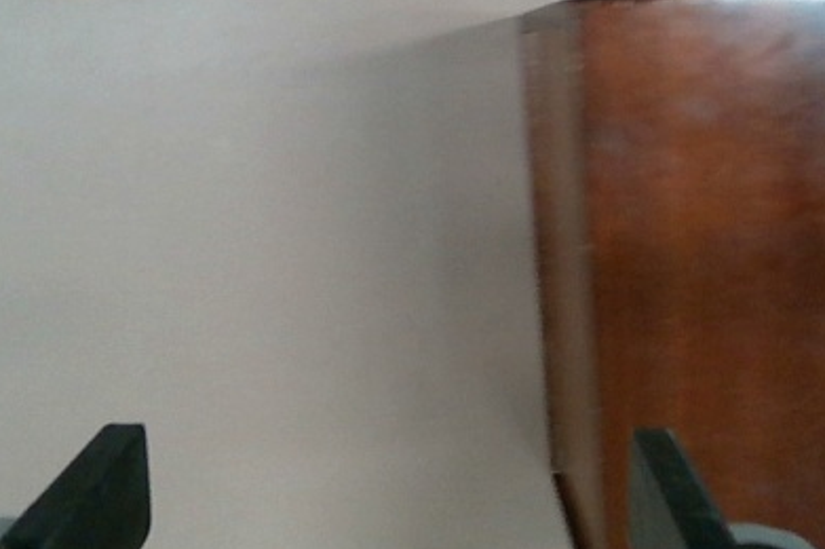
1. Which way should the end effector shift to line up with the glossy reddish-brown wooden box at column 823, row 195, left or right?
right
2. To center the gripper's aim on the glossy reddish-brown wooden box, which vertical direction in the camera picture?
up
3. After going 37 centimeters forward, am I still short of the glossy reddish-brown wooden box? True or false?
False
